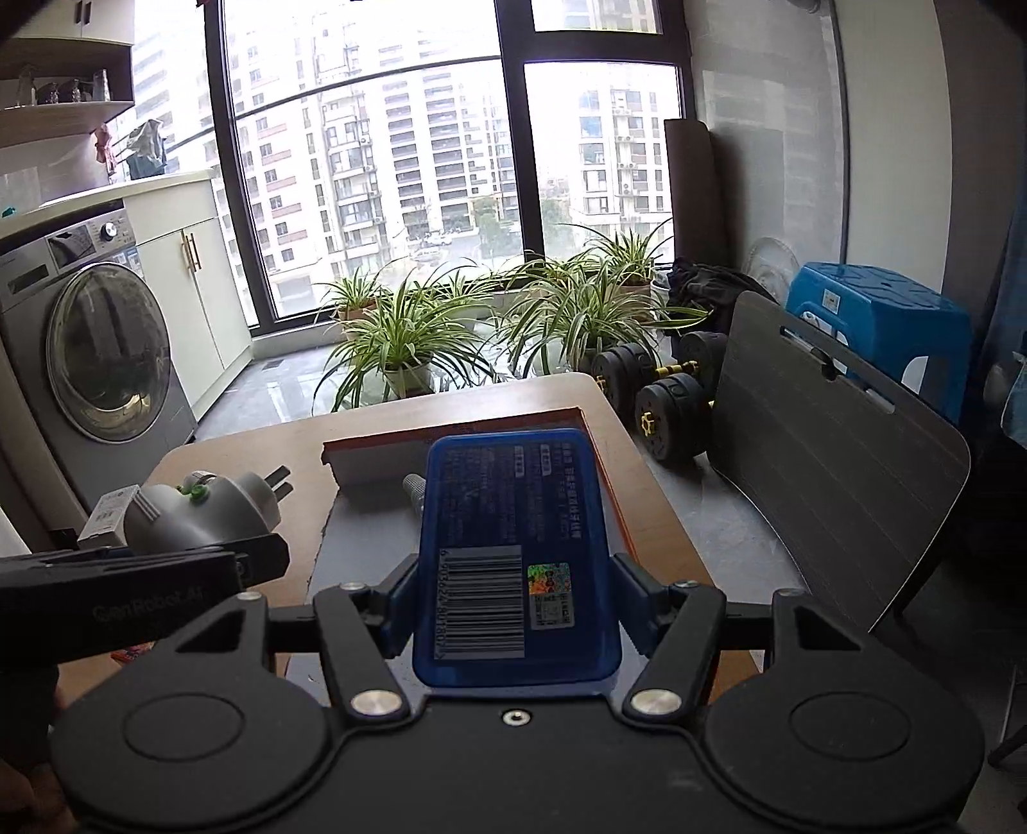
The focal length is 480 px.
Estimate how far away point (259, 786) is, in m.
0.04
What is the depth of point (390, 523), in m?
0.37
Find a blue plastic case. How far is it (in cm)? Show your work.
Location: (515, 554)
Endpoints: (418, 565), (608, 552)
Size in the image = √((608 − 418)² + (565 − 552)²) = 190 px
True size ≈ 5.1 cm
Distance from the camera = focal length × true size / size in the image = 480 × 5.1 / 190 = 12.9 cm
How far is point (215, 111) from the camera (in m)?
1.31
